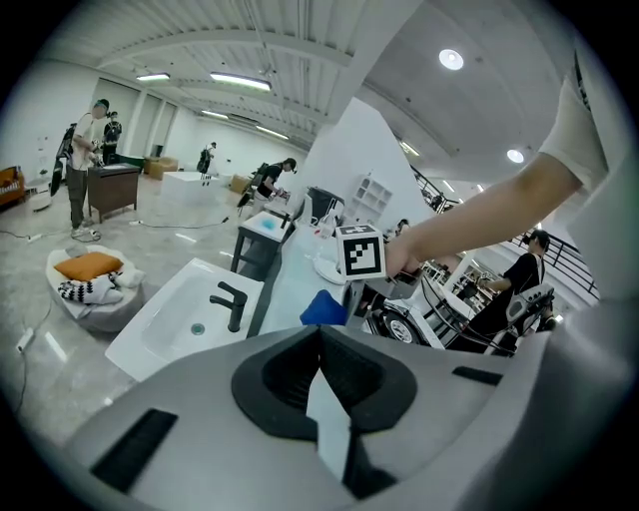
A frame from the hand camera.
Give the depth of the spot at <228, 184> relative to the camera. [m] A rough figure will do. Tell me briefly.
Answer:
The depth is 5.2 metres.
Give the depth of the spot at <210, 131> relative to the camera. [m] A rough figure will do. Tell me briefly.
Answer:
The depth is 4.1 metres.
Give the depth of the spot at <397, 265> relative to the camera. [m] A rough figure will do. Tell me briefly.
Answer:
The depth is 0.2 metres.
Give the depth of the spot at <398, 153> relative to the camera. [m] A rough figure will do. Tell me briefly.
Answer:
The depth is 3.3 metres.
Give the depth of the spot at <285, 285> relative to the camera. [m] A rough figure will do. Tell me briefly.
Answer:
The depth is 0.4 metres.
